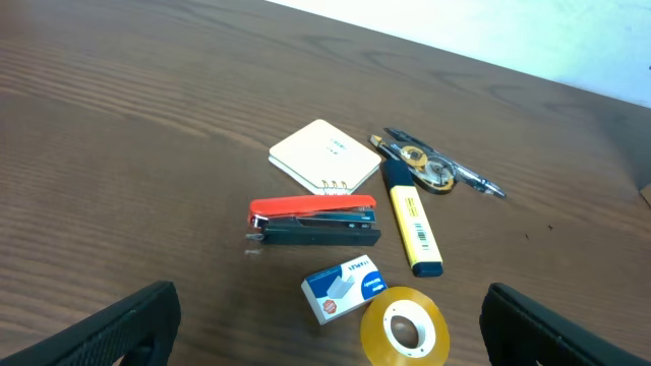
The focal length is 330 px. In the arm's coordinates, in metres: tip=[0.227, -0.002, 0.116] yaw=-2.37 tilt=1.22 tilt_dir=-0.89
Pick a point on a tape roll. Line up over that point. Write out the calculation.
Tape roll: pixel (405, 327)
Going straight down, the gripper lands: below the picture
Error right in the picture ≈ 0.082 m
Error up in the picture ≈ 0.039 m
Picture right, in the arm's axes = (cos(yaw), sin(yaw)) = (cos(-2.37), sin(-2.37)) = (-0.717, -0.697)
Picture up, in the arm's axes = (-sin(yaw), cos(yaw)) = (0.697, -0.717)
Move = error right · picture right + error up · picture up = 0.082 · (-0.717, -0.697) + 0.039 · (0.697, -0.717) = (-0.032, -0.085) m
Goal = tip + move = (0.227, -0.002) + (-0.032, -0.085) = (0.195, -0.087) m
Length of the move = √((-0.032)² + (-0.085)²) = 0.091 m
Lined up before moving (within 0.02 m)? 0.091 ≥ 0.02, so no
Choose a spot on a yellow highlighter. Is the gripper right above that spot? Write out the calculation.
Yellow highlighter: pixel (411, 228)
Going straight down, the gripper lands: below the picture
Error right in the picture ≈ 0.097 m
Error up in the picture ≈ 0.117 m
Picture right, in the arm's axes = (cos(yaw), sin(yaw)) = (cos(-2.37), sin(-2.37)) = (-0.717, -0.697)
Picture up, in the arm's axes = (-sin(yaw), cos(yaw)) = (0.697, -0.717)
Move = error right · picture right + error up · picture up = 0.097 · (-0.717, -0.697) + 0.117 · (0.697, -0.717) = (0.012, -0.151) m
Goal = tip + move = (0.227, -0.002) + (0.012, -0.151) = (0.239, -0.153) m
Length of the move = √(0.012² + (-0.151)²) = 0.151 m
Lined up (within 0.02 m)? 0.151 ≥ 0.02, so no
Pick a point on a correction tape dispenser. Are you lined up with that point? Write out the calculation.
Correction tape dispenser: pixel (425, 169)
Going straight down, the gripper lands: below the picture
Error right in the picture ≈ 0.127 m
Error up in the picture ≈ 0.195 m
Picture right, in the arm's axes = (cos(yaw), sin(yaw)) = (cos(-2.37), sin(-2.37)) = (-0.717, -0.697)
Picture up, in the arm's axes = (-sin(yaw), cos(yaw)) = (0.697, -0.717)
Move = error right · picture right + error up · picture up = 0.127 · (-0.717, -0.697) + 0.195 · (0.697, -0.717) = (0.045, -0.228) m
Goal = tip + move = (0.227, -0.002) + (0.045, -0.228) = (0.272, -0.230) m
Length of the move = √(0.045² + (-0.228)²) = 0.232 m
Lined up (within 0.02 m)? 0.232 ≥ 0.02, so no
